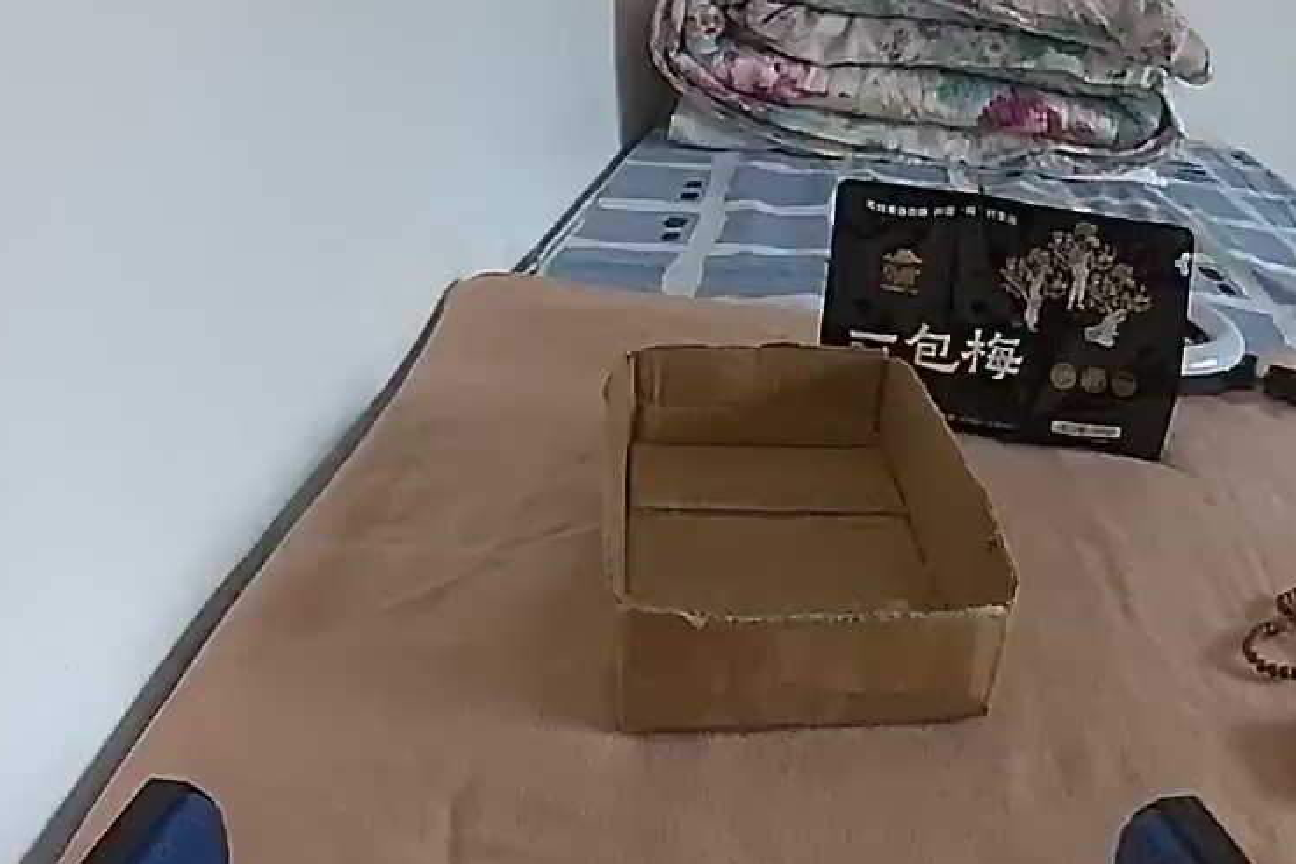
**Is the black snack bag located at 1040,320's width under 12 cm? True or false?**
False

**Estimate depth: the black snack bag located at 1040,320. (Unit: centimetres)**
65.0 cm

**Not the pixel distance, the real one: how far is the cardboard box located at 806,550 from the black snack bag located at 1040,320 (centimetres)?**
23.4 cm

